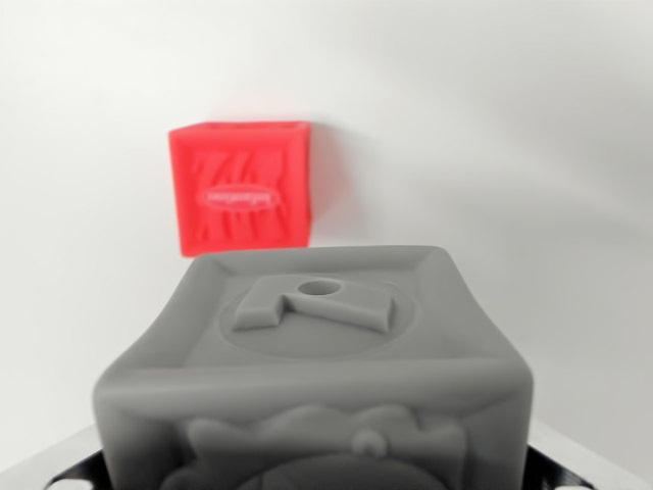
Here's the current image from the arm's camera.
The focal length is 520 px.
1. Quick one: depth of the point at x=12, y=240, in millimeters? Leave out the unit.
275
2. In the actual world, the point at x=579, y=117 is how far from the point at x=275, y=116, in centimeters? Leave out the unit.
15.0
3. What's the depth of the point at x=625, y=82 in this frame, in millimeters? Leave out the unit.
253
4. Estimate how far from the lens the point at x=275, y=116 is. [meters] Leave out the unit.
0.258
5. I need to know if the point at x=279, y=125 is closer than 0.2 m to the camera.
No.
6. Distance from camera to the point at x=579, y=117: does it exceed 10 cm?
Yes.
